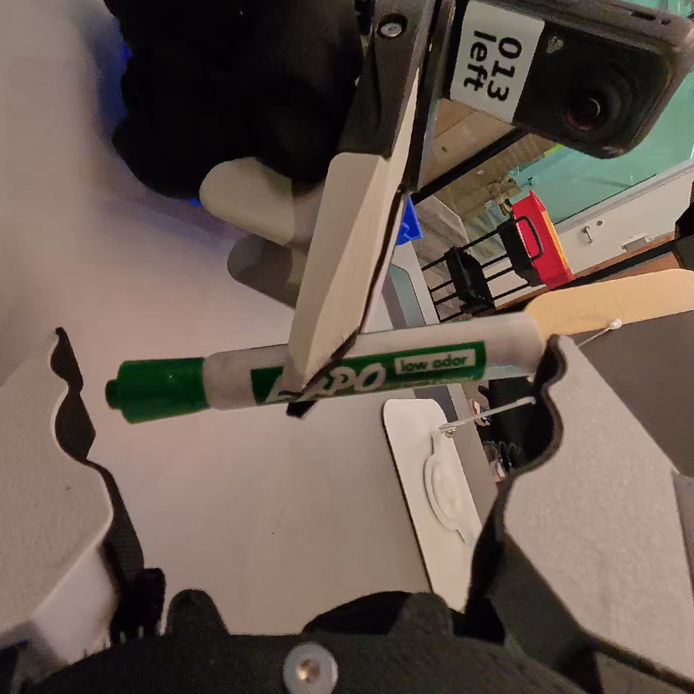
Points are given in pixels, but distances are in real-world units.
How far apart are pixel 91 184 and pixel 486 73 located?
9.91 inches

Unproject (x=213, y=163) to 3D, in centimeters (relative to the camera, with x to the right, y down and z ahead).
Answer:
(-5.1, -6.8, 16.7)

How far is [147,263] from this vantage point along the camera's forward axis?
309mm

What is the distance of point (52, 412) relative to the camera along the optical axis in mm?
86

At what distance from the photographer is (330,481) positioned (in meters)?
0.382

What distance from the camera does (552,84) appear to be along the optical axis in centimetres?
18.2

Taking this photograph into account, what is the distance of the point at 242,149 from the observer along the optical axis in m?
0.164

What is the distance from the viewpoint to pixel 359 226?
120mm

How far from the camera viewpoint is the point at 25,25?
30.0 cm

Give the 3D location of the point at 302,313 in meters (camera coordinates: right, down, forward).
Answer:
(-0.012, -0.009, 0.118)

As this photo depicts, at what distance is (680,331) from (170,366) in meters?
0.529

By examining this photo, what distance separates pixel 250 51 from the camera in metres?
0.147

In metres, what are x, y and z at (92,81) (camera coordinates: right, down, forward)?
(-0.194, -0.200, 0.331)

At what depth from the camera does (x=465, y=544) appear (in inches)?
21.01

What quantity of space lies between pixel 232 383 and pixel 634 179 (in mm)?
4942
